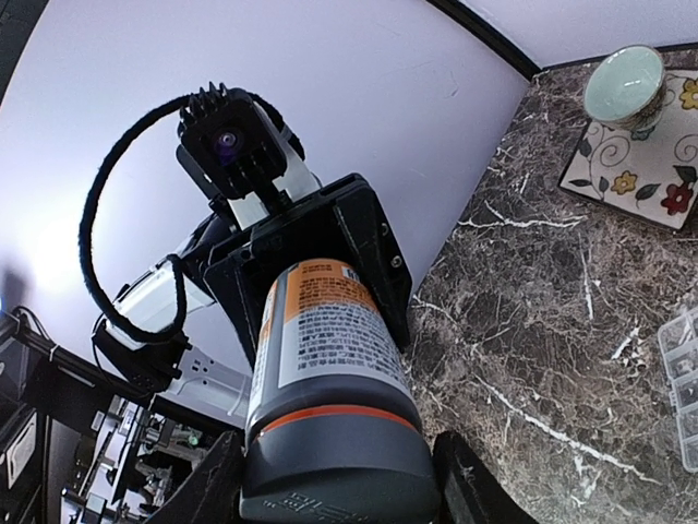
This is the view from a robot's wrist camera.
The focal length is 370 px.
The scene depth at the surface at [308, 469] is 6.8 centimeters.
Measured from the camera, the small bowl at [624, 82] is 32.5 centimeters away.
The distance from the camera to the surface at [385, 393] is 9.2 centimeters.
The distance between the lens and the surface at [349, 155] is 65.4 centimeters.
As for the surface at [397, 507] and the surface at [644, 354], the farther away is the surface at [644, 354].
